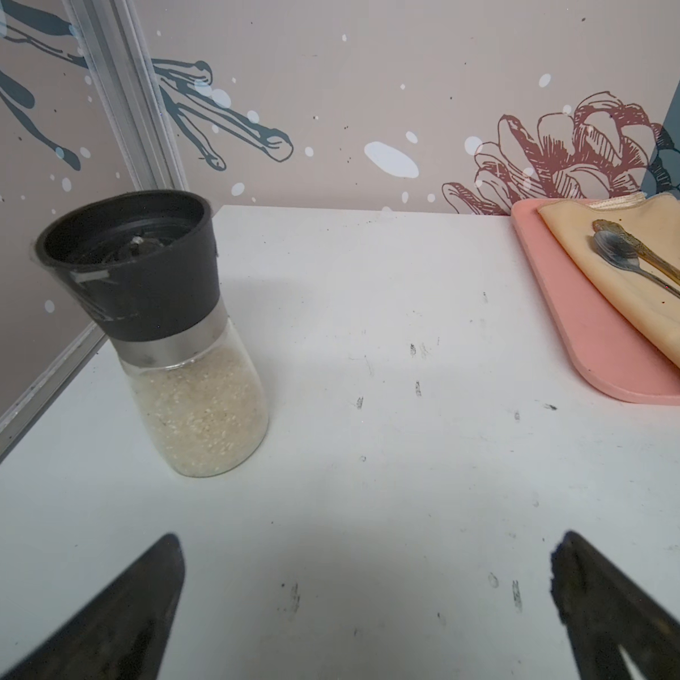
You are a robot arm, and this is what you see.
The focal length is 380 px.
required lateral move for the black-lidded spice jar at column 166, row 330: left
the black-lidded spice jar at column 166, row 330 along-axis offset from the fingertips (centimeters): 7.6
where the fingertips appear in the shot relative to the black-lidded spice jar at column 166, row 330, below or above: below
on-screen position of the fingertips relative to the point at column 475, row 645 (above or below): above
